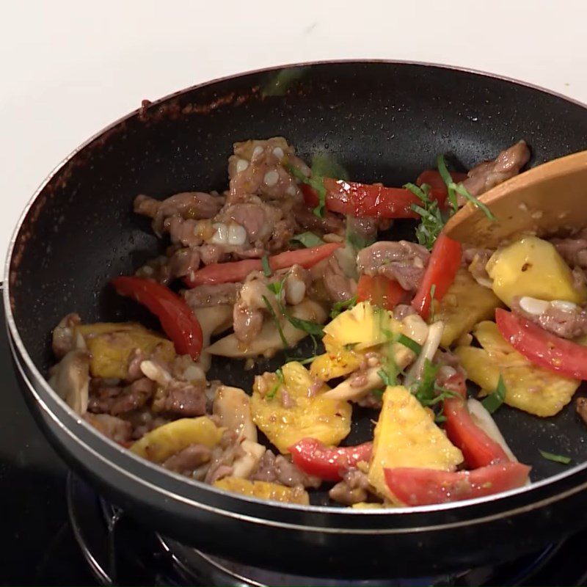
1. How big is the piece of meat at pixel (179, 205) along its longest side?
~0.038 m.
2. how long is the red tomato wedge at pixel (257, 265)
~0.068 m.
3. the depth at the stir-fried food?
~0.487 m.
